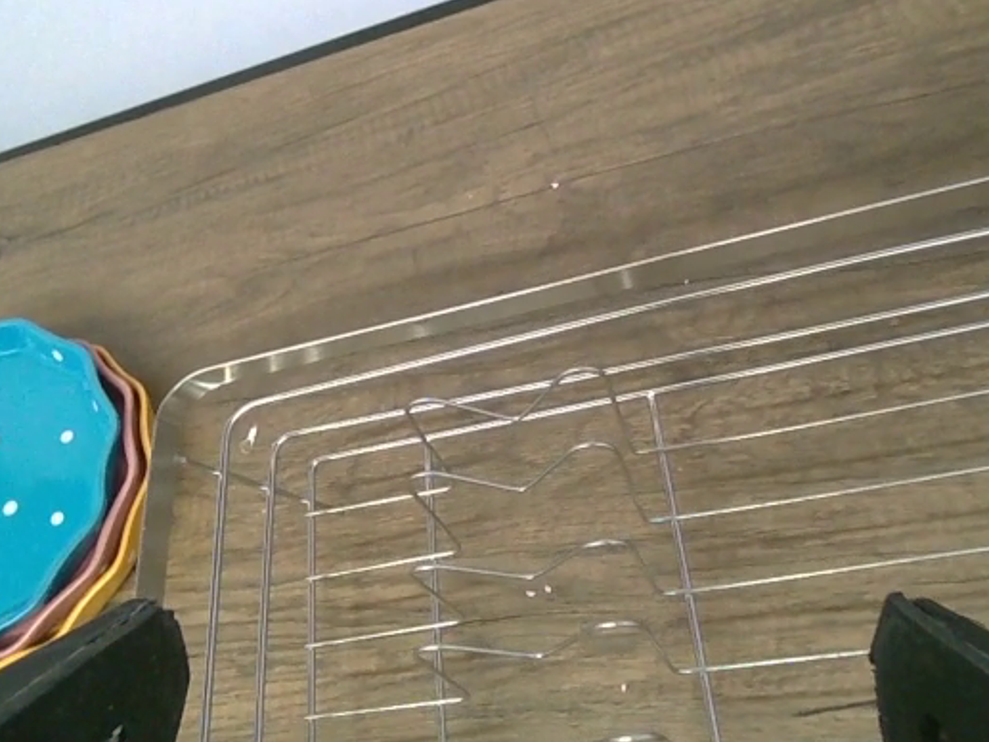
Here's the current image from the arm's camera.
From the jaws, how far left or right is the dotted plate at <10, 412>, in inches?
11.5 in left
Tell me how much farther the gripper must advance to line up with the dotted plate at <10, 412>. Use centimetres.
29.7 cm
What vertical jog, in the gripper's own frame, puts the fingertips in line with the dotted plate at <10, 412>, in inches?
5.0 in down
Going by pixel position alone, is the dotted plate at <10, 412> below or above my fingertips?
above
